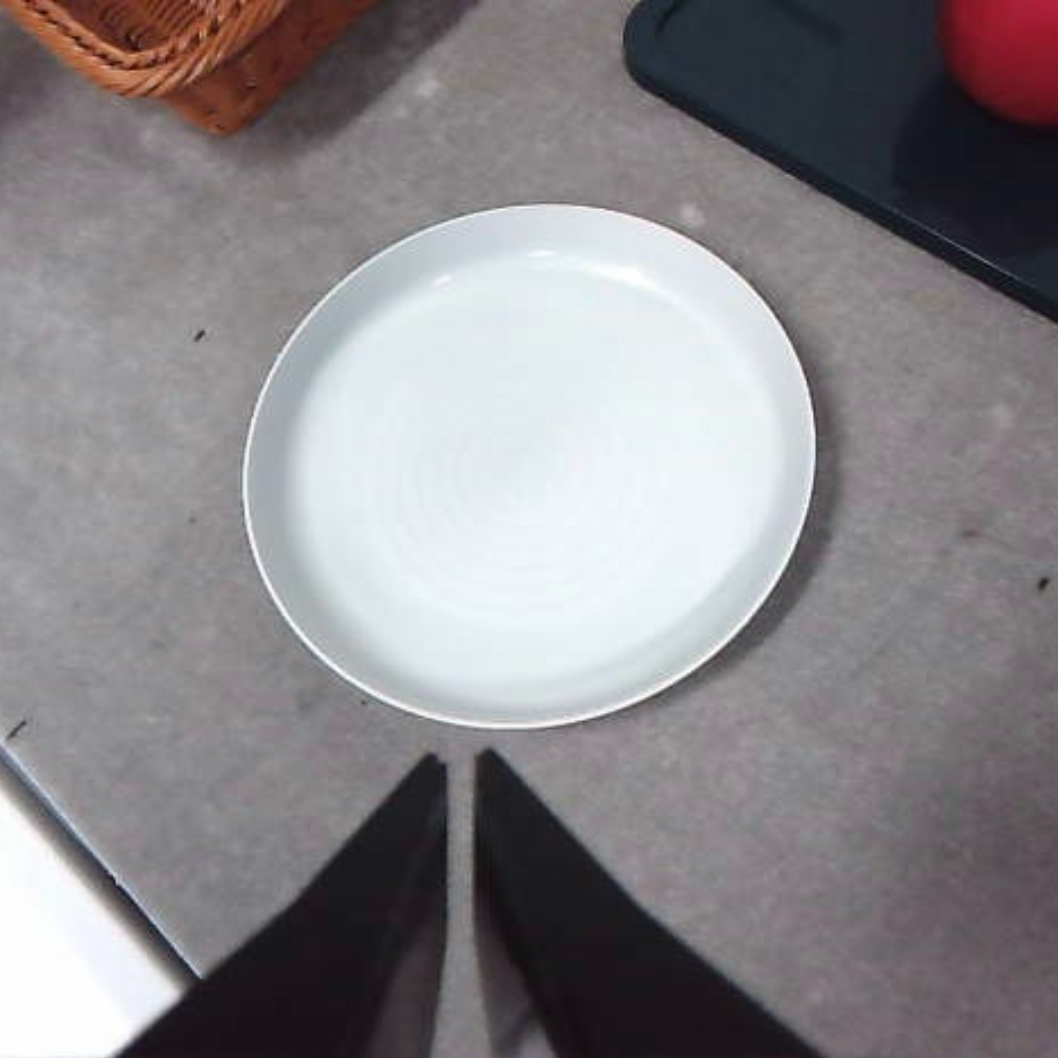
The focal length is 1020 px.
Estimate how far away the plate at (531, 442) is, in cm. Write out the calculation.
Actual size ≈ 18.4 cm
Opposite edges: (245, 466), (812, 466)
Apparent size = 812 - 245 = 567 px
Distance = focal length * actual size / apparent size = 1020 * 18.4 / 567 = 33.1 cm
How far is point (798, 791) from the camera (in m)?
0.296
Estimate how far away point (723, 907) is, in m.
0.289
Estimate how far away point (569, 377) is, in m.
0.352
